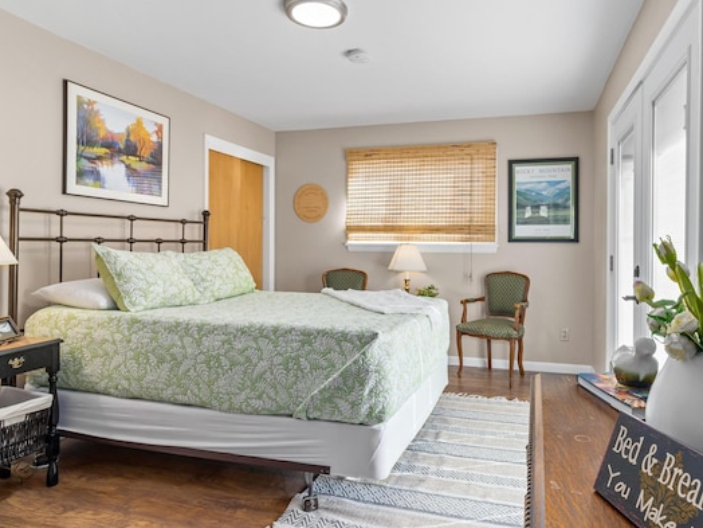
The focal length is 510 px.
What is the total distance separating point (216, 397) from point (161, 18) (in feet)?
7.07

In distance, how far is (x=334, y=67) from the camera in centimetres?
373

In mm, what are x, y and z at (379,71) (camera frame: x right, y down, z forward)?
(209, -1422, 3793)

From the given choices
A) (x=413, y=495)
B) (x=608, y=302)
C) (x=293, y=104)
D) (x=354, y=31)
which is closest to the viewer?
(x=413, y=495)

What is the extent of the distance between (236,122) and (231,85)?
95 cm

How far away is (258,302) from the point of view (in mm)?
3473

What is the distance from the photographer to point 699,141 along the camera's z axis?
1.67 metres

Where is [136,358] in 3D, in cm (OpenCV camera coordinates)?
(-109, 48, 263)

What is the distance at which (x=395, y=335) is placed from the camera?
8.14 feet

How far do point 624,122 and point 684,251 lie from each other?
5.42ft

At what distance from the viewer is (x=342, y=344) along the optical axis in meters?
2.30

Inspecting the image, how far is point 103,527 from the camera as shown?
217cm

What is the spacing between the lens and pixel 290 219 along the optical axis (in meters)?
5.83

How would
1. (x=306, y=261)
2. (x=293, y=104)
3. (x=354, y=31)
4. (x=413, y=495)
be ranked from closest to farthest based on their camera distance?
(x=413, y=495)
(x=354, y=31)
(x=293, y=104)
(x=306, y=261)

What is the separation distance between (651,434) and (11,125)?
136 inches

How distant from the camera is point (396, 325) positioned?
2610 millimetres

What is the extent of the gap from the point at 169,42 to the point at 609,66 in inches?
119

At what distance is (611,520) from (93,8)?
335 centimetres

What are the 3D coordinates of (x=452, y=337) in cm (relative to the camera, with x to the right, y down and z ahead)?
(105, 76, 521)

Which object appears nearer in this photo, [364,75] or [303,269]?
[364,75]

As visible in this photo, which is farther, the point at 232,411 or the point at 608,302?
the point at 608,302

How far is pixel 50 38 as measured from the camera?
10.7ft

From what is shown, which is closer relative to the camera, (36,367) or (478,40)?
(36,367)
